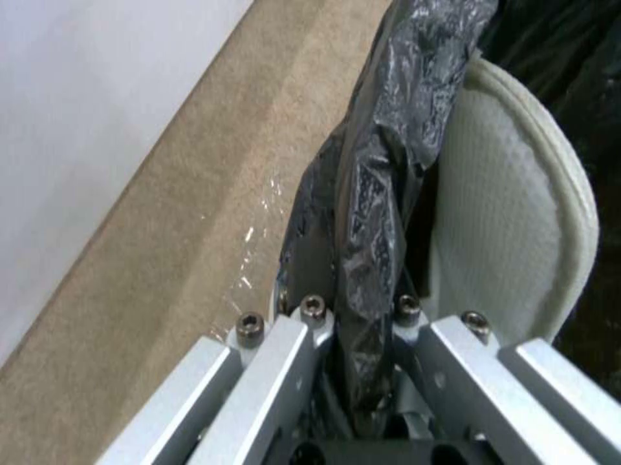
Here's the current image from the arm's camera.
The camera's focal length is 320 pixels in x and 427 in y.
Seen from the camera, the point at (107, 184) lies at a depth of 45.1 cm.
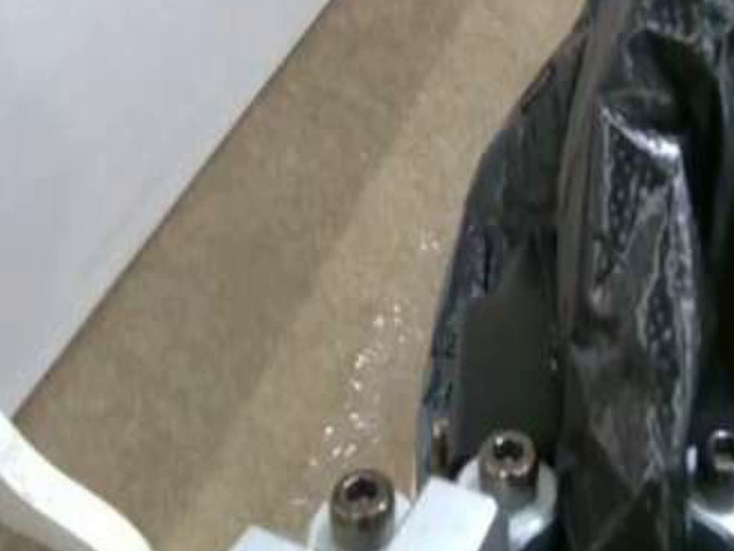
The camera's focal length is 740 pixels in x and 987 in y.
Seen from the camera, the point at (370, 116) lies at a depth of 83.0 cm.
